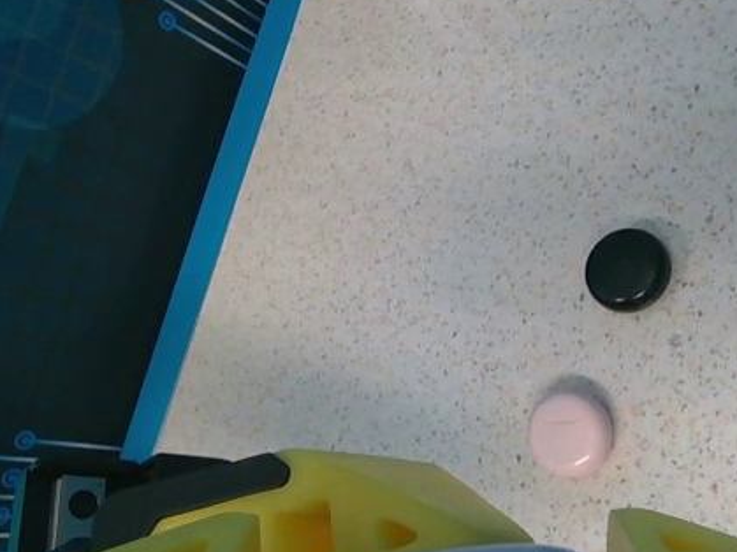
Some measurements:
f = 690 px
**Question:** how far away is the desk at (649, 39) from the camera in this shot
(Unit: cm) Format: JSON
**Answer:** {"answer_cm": 42.9}

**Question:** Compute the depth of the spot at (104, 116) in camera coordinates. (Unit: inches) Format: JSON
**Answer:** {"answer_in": 26.7}

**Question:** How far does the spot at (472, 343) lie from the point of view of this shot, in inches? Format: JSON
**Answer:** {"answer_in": 18.0}

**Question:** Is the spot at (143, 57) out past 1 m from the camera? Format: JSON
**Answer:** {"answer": false}

